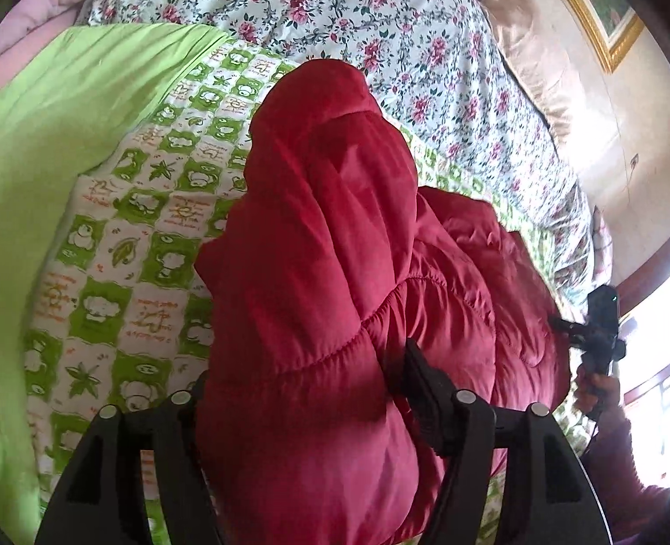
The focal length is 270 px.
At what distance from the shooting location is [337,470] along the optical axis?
6.7 cm

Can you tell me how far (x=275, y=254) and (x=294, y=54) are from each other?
43.2 cm

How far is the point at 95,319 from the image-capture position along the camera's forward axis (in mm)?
123

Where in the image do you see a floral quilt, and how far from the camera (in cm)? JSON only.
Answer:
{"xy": [424, 50], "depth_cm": 33.1}

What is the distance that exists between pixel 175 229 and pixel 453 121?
1.794 feet

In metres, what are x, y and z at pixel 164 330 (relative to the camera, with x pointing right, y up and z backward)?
(-0.111, -0.038, -0.149)

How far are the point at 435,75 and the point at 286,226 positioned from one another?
48.3 centimetres

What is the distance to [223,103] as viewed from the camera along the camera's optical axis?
27.8cm

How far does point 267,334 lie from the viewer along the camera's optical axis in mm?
80

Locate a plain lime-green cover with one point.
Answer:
(50,138)

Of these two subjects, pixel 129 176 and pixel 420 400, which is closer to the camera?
pixel 420 400

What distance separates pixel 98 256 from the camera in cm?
14.0

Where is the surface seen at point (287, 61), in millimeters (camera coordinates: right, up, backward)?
(-69, 328, -326)

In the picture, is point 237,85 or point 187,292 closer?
point 187,292

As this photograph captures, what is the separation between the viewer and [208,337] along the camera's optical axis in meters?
0.164

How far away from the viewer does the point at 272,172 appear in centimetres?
11.3

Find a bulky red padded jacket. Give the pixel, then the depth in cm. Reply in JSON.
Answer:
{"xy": [328, 270], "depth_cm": 9.3}

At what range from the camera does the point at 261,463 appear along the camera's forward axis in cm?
6.1

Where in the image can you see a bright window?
(658, 336)

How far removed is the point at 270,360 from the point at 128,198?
0.636ft
